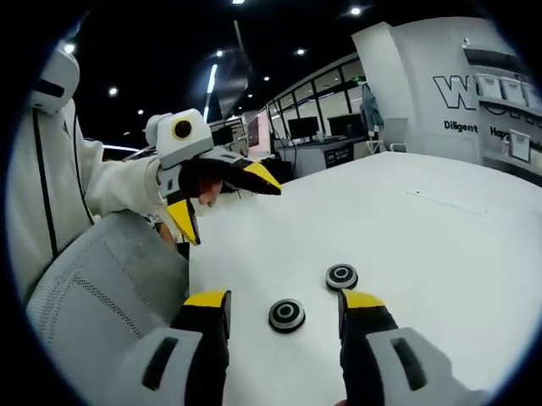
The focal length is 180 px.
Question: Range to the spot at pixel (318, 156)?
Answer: 220 cm.

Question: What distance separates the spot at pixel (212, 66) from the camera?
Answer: 245 cm.

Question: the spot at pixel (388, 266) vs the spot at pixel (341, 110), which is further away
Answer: The spot at pixel (341, 110).

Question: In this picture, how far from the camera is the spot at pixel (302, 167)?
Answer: 254 cm.

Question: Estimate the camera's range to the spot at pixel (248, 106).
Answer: 496 cm.

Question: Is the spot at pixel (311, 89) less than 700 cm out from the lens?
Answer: Yes.

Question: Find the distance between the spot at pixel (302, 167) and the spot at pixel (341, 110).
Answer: 201 cm.

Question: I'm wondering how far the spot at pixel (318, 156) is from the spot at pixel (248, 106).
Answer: 403 cm.

